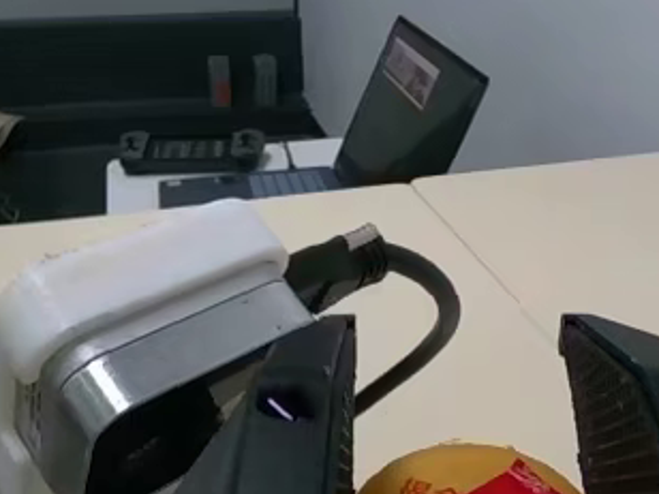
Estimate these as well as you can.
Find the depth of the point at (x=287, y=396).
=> 0.079 metres.
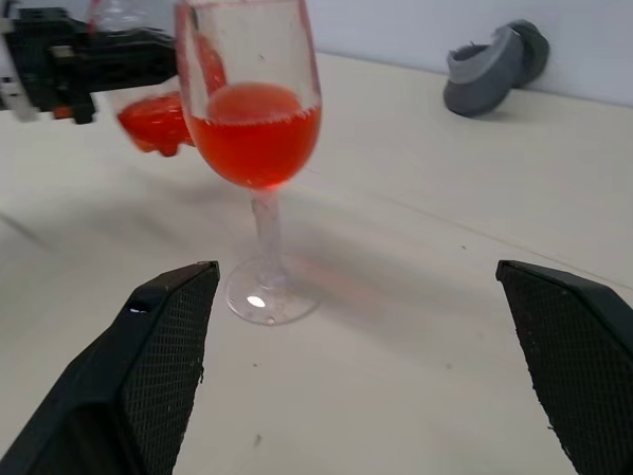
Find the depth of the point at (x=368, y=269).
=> 0.312 metres.
